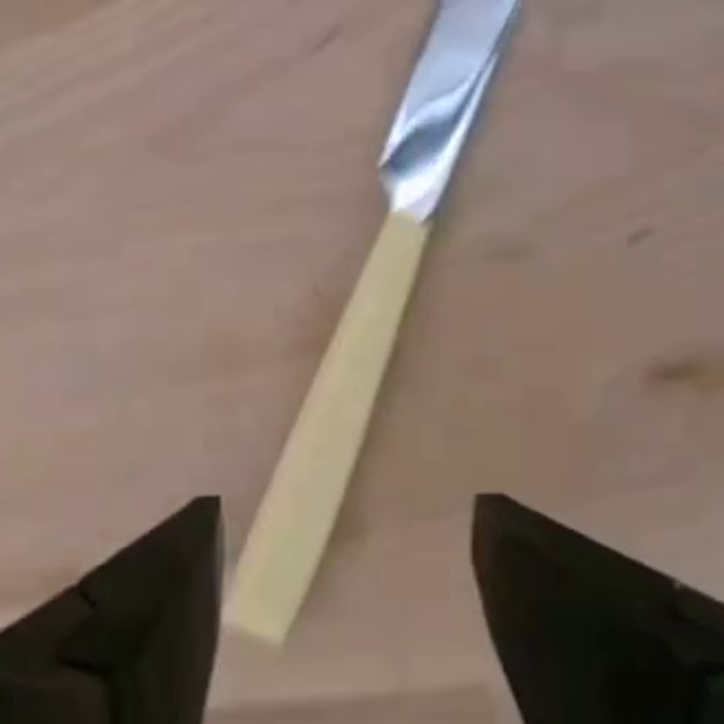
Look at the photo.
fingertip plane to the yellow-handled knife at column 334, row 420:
0.069m
